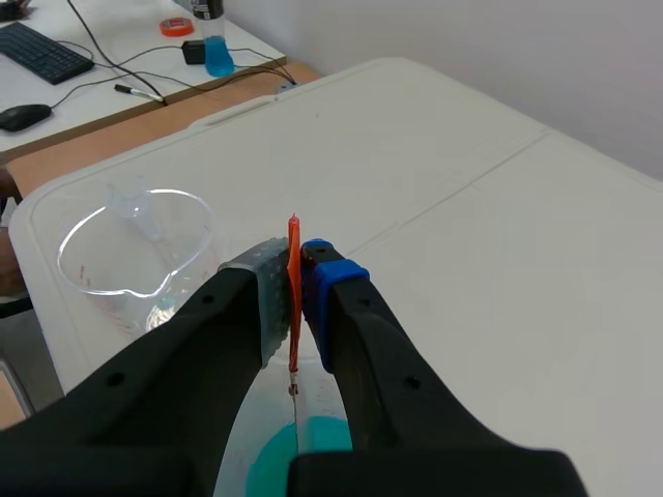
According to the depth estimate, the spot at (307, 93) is 533 mm from the camera.
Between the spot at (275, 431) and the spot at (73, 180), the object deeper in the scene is the spot at (73, 180).
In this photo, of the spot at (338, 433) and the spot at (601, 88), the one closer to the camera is the spot at (338, 433).
